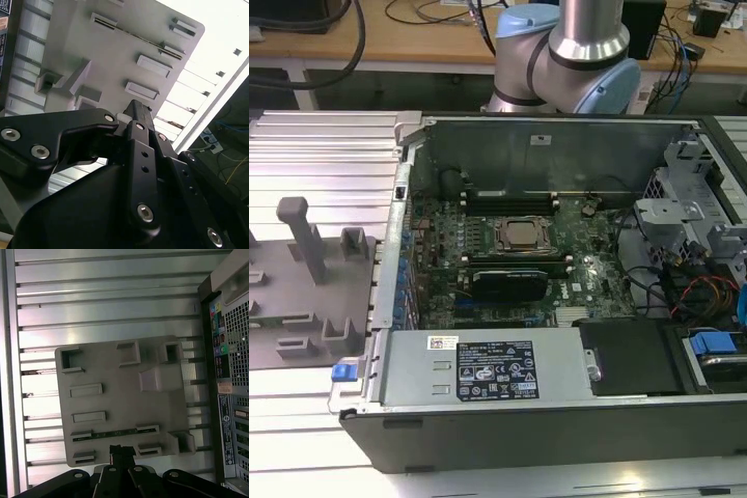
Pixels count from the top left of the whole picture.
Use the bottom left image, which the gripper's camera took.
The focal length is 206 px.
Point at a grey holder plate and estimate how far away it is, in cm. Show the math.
Position in the image: (120, 400)
Endpoints: (60, 407), (184, 393)
Span in the image = sqrt((184 - 60)^2 + (407 - 393)^2) = 125 px
Physical span: about 21.6 cm
Depth = focal length * physical span / span in the image = 206 * 21.6 / 125 = 35.6 cm
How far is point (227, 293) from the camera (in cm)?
30.3
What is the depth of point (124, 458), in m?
0.131
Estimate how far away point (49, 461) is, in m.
0.359
